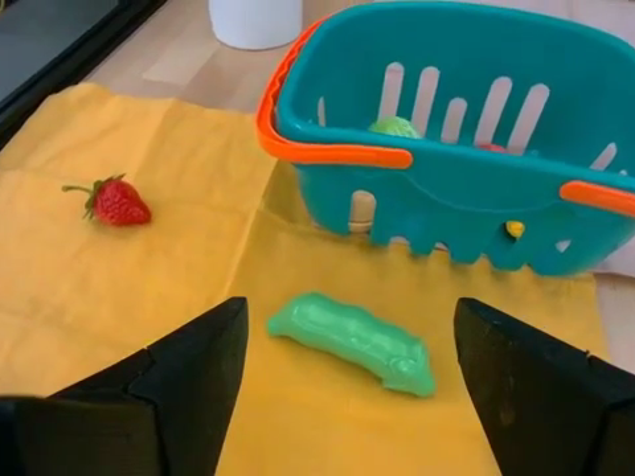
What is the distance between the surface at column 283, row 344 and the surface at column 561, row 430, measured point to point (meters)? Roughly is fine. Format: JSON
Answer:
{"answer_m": 0.17}
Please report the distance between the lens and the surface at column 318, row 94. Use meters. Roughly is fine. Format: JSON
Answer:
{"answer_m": 0.29}
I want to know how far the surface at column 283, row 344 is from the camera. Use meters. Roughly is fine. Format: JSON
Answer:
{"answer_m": 0.23}
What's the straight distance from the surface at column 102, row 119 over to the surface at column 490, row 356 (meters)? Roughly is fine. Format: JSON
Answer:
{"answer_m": 0.36}
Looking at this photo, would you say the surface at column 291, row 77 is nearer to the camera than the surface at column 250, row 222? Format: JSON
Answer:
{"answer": true}
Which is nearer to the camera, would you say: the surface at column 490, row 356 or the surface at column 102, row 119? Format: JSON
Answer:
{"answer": "surface at column 490, row 356"}
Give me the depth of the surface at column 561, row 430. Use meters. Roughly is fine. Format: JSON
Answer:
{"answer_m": 0.07}
